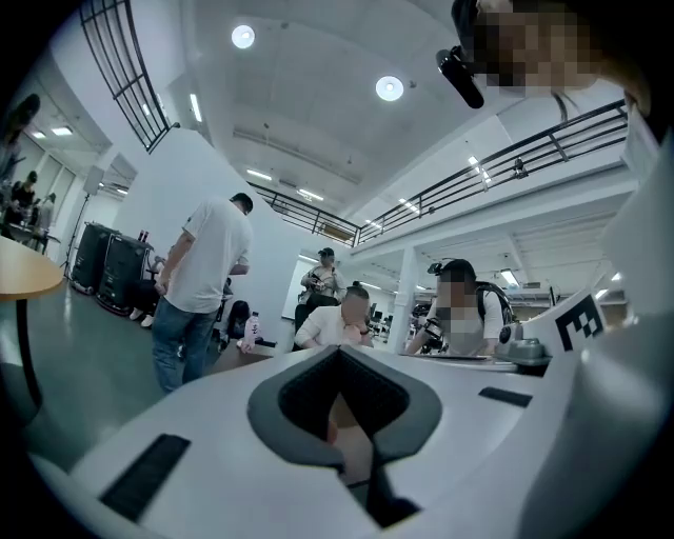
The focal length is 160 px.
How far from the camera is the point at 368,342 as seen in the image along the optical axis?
1.041m

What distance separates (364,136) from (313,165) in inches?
86.99

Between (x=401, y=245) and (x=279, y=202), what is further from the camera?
(x=279, y=202)

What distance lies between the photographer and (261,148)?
4623 millimetres

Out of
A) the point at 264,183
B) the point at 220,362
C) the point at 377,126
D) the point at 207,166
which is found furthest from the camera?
the point at 264,183

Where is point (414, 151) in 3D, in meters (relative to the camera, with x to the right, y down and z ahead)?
(2.185, -3.356, 3.663)

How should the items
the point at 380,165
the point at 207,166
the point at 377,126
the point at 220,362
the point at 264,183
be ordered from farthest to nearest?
the point at 264,183
the point at 380,165
the point at 377,126
the point at 207,166
the point at 220,362

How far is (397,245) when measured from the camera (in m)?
3.086

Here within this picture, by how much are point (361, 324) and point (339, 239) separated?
408.8 centimetres

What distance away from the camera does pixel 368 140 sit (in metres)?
3.902

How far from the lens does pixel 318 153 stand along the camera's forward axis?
4.758 meters

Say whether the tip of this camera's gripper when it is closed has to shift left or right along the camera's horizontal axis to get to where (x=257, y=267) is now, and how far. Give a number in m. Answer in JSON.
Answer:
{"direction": "left", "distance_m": 1.325}

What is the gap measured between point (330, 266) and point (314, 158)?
191.12 inches

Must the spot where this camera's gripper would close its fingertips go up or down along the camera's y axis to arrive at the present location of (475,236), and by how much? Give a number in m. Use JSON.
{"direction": "up", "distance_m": 0.524}

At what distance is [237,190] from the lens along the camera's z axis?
2.328 metres

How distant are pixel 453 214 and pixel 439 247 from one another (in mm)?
804

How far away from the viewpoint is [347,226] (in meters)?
5.038

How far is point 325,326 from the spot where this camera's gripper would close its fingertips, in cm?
102.8

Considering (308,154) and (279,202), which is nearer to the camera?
(279,202)

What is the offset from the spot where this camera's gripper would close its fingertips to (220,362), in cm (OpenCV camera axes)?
(-47.4, 32.2, 38.5)

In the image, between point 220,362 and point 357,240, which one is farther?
point 357,240

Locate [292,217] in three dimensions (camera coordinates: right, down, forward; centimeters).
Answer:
(-127.1, -144.1, 425.2)

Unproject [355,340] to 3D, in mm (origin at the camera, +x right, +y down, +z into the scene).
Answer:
(131, 530, 1106)

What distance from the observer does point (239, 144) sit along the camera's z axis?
439.7 centimetres

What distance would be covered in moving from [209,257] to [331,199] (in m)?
6.565

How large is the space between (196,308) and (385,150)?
5.565 m

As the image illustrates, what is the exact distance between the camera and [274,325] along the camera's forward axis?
8.401 ft
